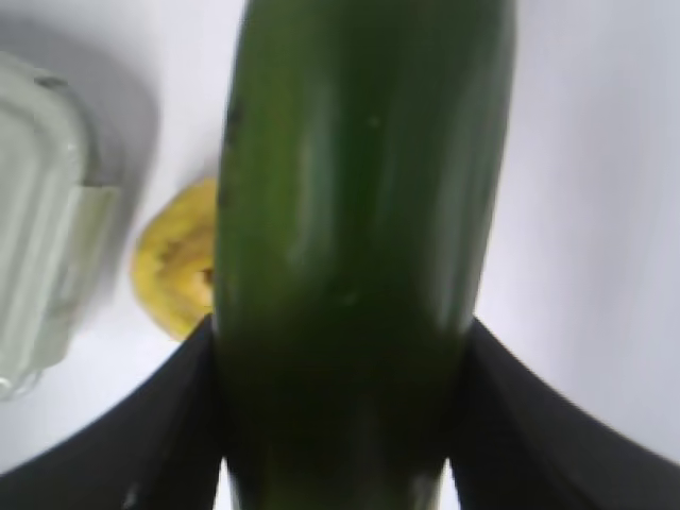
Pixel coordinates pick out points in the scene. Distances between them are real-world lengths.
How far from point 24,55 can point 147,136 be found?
0.08m

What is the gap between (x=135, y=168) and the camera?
27.4cm

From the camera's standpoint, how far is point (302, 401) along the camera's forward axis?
9.0cm

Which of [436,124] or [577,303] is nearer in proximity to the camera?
[436,124]

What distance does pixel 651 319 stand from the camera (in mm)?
253

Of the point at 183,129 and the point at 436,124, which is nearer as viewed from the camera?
the point at 436,124

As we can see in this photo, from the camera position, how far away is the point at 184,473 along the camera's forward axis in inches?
3.02

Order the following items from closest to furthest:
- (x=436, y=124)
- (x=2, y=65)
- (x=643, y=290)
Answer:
(x=436, y=124) → (x=2, y=65) → (x=643, y=290)

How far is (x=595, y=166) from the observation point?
24.5 cm

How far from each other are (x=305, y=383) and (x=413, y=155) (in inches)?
1.65

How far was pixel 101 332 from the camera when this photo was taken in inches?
11.59

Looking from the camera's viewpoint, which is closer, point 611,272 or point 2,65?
point 2,65

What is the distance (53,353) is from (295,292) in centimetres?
18.9

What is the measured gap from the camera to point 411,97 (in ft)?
0.25

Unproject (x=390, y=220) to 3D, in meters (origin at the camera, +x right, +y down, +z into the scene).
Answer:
(0.007, -0.002, 0.080)

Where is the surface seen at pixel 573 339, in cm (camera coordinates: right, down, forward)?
(11.4, 5.1, 26.0)

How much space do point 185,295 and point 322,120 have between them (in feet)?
0.55

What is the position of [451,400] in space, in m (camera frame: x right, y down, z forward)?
(0.021, 0.031, 0.099)

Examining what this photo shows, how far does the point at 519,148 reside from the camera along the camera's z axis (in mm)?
247

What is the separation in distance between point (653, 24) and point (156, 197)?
0.25 metres

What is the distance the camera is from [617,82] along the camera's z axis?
23.7 cm

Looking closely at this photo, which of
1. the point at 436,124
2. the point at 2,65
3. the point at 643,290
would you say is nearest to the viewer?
the point at 436,124

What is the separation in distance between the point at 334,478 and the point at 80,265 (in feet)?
0.57
